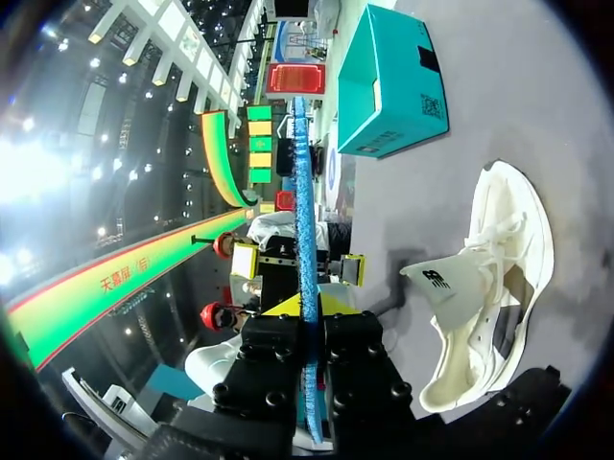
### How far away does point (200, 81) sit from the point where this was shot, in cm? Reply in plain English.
The distance from the camera to point (200, 81) is 514.2 cm.

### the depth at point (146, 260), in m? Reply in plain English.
The distance from the camera to point (146, 260) is 4.303 m.

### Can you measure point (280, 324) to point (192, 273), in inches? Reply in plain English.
Measured point to point, point (280, 324) and point (192, 273) are 290.5 in apart.

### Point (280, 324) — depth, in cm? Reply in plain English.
Point (280, 324) is at a depth of 7.9 cm.

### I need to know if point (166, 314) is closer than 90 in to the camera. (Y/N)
N

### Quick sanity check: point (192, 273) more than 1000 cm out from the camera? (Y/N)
N

